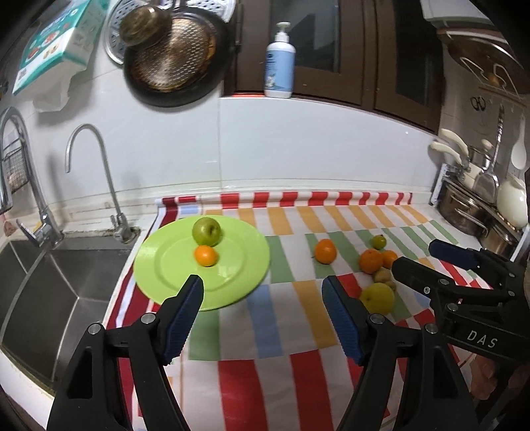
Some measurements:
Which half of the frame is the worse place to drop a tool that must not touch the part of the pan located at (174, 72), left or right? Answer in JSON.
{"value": "left"}
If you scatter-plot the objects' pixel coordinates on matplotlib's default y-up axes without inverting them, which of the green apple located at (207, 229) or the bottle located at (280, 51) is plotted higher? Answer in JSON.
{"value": "the green apple"}
